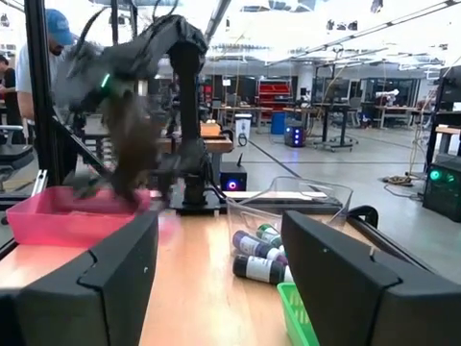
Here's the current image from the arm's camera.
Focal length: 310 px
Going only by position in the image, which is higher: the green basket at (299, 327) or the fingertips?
the fingertips
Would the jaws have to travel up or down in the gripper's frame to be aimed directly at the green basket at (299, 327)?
down
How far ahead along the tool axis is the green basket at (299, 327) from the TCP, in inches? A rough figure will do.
6
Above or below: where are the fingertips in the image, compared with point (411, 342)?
above
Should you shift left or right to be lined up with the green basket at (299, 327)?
right
